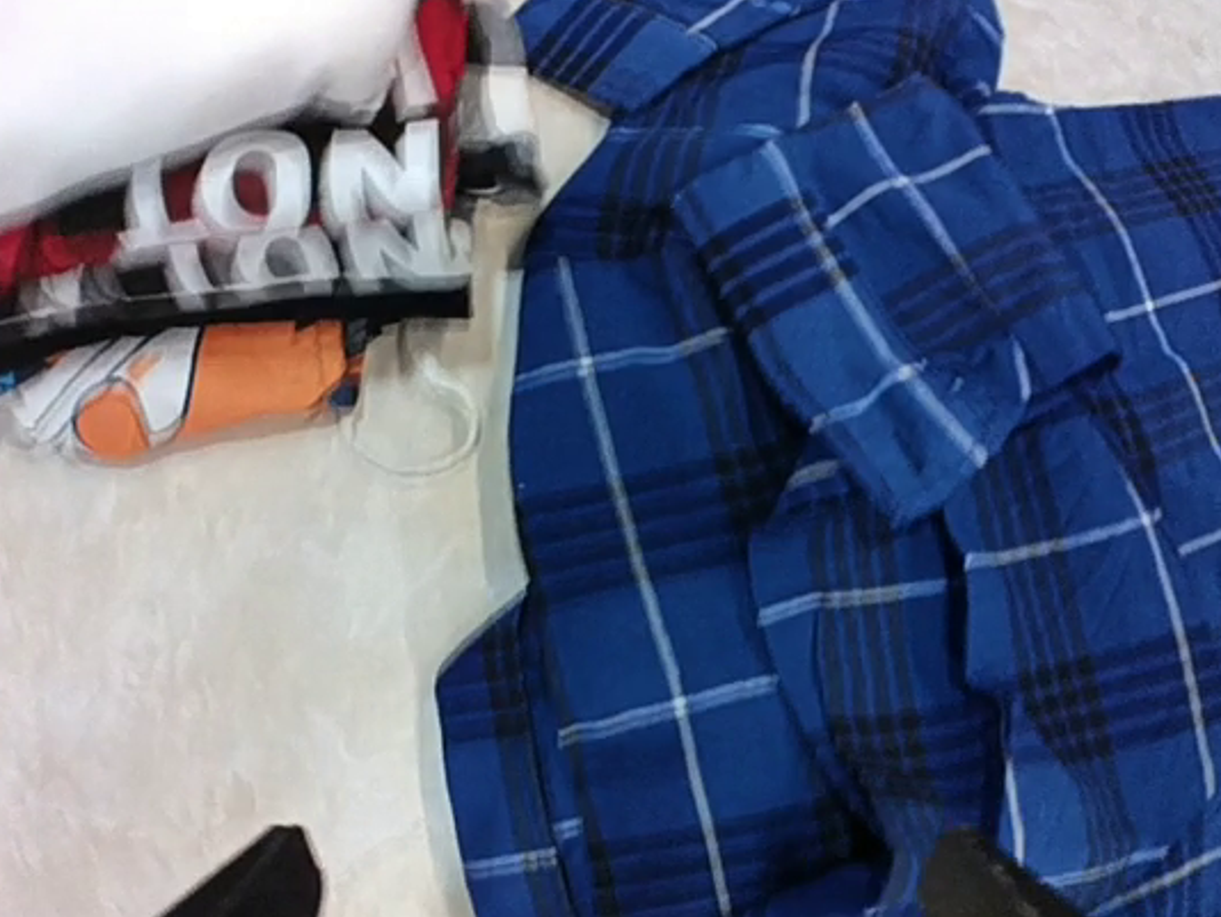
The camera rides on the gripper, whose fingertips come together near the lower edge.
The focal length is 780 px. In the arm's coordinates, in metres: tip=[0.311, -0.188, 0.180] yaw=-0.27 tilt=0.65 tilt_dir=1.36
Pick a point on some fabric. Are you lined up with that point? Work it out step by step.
Fabric: at (145, 51)
Spot straight below the gripper: (643, 741)
Offset right in the image ≈ -0.125 m
Offset up in the image ≈ 0.174 m
Image right, in the arm's axes = (cos(yaw), sin(yaw)) = (cos(-0.27), sin(-0.27)) = (0.964, -0.267)
Image up, in the arm's axes = (-sin(yaw), cos(yaw)) = (0.267, 0.964)
Move = offset right × image right + offset up × image up = -0.125 × (0.964, -0.267) + 0.174 × (0.267, 0.964) = (-0.074, 0.201) m
New position = tip + move = (0.311, -0.188) + (-0.074, 0.201) = (0.237, 0.013) m
Distance to move = √((-0.074)² + 0.201²) = 0.214 m
Lined up (within 0.02 m)? 0.214 ≥ 0.02, so no
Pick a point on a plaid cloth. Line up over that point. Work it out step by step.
Plaid cloth: at (936, 389)
Spot straight below the gripper: (643, 741)
Offset right in the image ≈ 0.104 m
Offset up in the image ≈ 0.117 m
Image right, in the arm's axes = (cos(yaw), sin(yaw)) = (cos(-0.27), sin(-0.27)) = (0.964, -0.267)
Image up, in the arm's axes = (-sin(yaw), cos(yaw)) = (0.267, 0.964)
Move = offset right × image right + offset up × image up = 0.104 × (0.964, -0.267) + 0.117 × (0.267, 0.964) = (0.131, 0.085) m
New position = tip + move = (0.311, -0.188) + (0.131, 0.085) = (0.442, -0.103) m
Distance to move = √(0.131² + 0.085²) = 0.156 m
Lined up to begin with (within 0.02 m)? 0.156 ≥ 0.02, so no
